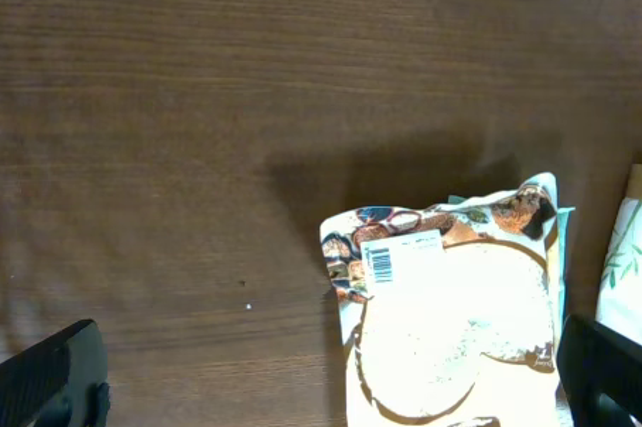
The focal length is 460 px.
### Side offset from my fingertips to the small barcode near (379,256)?
right 2.8 cm

### How far must the jaws travel forward to reach the level of the small barcode near (379,256)?
16.0 cm

